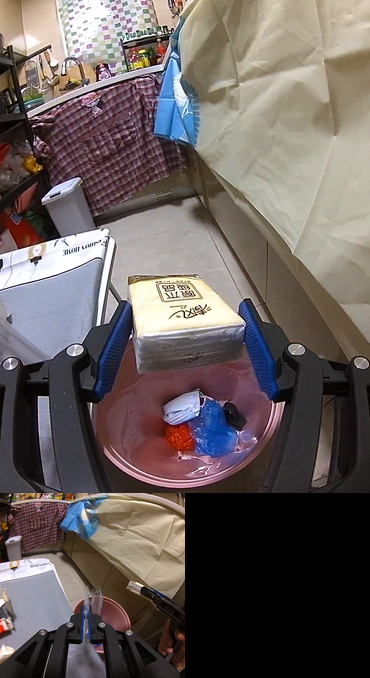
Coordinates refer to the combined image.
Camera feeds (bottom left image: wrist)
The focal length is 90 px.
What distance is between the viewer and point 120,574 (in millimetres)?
467

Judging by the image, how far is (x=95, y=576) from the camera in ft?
2.211

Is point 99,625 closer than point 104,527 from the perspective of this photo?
Yes

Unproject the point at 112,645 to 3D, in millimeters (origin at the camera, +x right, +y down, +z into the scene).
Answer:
(15, 42, 51)

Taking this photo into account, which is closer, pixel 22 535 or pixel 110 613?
pixel 110 613

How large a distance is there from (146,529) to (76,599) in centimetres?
67.3

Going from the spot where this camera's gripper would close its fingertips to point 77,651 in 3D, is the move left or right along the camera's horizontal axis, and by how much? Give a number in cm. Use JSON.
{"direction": "left", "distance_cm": 2.6}

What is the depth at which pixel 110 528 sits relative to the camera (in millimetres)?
403

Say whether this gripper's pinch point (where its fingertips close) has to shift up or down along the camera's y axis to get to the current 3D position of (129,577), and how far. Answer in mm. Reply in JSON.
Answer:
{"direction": "up", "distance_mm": 68}

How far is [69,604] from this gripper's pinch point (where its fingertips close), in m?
0.158

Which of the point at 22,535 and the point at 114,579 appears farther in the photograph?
the point at 22,535

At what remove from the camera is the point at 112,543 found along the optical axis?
405 millimetres

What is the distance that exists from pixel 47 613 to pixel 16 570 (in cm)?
29.1

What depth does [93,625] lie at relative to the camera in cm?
7.7

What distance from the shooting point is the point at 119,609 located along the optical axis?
1.283ft

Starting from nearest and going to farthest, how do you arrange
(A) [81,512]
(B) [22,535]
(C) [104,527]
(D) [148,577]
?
(D) [148,577]
(C) [104,527]
(A) [81,512]
(B) [22,535]

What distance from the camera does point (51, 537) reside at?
0.956 metres

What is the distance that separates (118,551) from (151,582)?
0.211 m

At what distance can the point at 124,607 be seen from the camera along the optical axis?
48.5cm

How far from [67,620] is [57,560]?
39.89 inches

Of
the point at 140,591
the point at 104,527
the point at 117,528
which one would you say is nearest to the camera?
the point at 140,591

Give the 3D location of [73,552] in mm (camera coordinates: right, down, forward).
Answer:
(-208, -368, 913)

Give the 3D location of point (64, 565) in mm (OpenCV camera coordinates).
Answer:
(-338, -252, 1026)

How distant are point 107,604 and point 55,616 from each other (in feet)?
0.855

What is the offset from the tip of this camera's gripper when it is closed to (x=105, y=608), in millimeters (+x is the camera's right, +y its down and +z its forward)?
(74, 78, 298)

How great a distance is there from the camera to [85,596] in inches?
29.72

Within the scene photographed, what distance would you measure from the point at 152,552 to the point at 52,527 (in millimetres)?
1159
